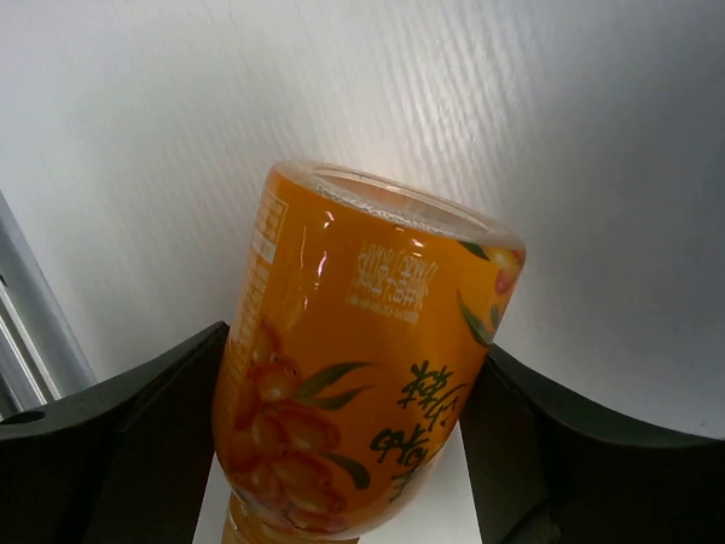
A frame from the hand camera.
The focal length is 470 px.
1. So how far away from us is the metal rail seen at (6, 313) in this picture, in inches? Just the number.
6.3
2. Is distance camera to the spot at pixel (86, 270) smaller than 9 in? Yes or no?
yes
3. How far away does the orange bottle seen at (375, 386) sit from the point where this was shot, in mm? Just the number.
96
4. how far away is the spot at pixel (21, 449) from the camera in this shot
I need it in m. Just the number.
0.056
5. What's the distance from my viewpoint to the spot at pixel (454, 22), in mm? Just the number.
142
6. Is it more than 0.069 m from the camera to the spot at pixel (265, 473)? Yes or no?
yes
